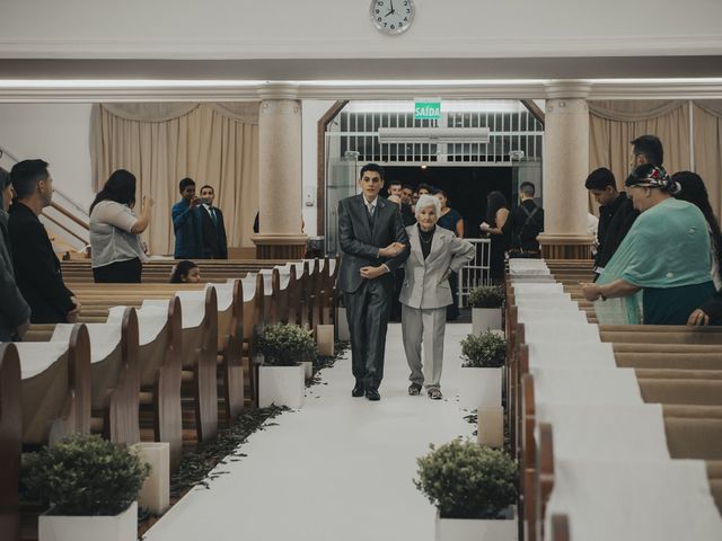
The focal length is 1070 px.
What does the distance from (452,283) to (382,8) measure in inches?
161

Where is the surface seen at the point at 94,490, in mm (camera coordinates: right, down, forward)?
(-827, 684, 3303)

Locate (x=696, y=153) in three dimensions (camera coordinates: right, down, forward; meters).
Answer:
(4.84, -1.68, 15.35)

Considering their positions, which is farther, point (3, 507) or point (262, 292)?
point (262, 292)

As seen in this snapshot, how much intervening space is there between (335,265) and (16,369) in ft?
25.0

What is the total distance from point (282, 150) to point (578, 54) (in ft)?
12.1

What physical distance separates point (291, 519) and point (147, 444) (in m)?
0.64

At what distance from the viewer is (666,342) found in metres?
4.34

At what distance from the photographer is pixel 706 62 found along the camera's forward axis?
9.37 metres

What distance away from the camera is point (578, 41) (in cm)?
901

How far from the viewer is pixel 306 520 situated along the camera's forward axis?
418cm

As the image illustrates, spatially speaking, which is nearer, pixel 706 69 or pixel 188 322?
pixel 188 322

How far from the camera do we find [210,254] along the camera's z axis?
10.9 meters

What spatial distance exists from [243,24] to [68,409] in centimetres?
620

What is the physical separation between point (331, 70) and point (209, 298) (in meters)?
4.82

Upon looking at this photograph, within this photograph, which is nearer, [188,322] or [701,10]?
[188,322]

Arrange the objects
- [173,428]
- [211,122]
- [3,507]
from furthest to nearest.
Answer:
[211,122]
[173,428]
[3,507]

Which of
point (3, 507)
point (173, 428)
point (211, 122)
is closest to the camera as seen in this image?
point (3, 507)

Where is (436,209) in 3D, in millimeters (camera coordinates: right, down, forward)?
(495, -406, 7031)

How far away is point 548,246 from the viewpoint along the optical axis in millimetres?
11477

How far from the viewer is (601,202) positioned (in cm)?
632

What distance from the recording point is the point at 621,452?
2.55 meters

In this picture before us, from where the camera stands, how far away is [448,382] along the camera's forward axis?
24.9 feet
